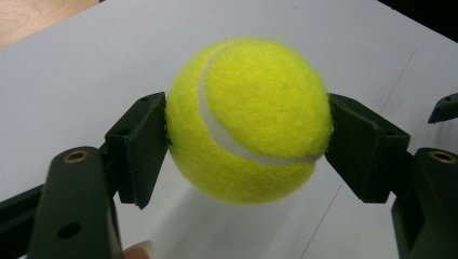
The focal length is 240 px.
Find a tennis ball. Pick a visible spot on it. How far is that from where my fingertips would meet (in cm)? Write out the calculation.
Where the fingertips would meet: pixel (239, 119), depth ≈ 10.8 cm
Tennis ball: pixel (248, 116), depth ≈ 8.3 cm
Ahead = object depth − fingertip depth = 8.3 − 10.8 = -2.5 cm
Right of the fingertips ≈ 0.2 cm
Down from the fingertips ≈ 0.0 cm
Total distance = √(ahead² + right² + down²) = √((-2.5)² + 0.2² + 0.0²) = 2.5 cm
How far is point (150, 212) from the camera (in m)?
0.161
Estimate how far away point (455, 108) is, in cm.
18.3
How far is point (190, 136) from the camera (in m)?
0.091
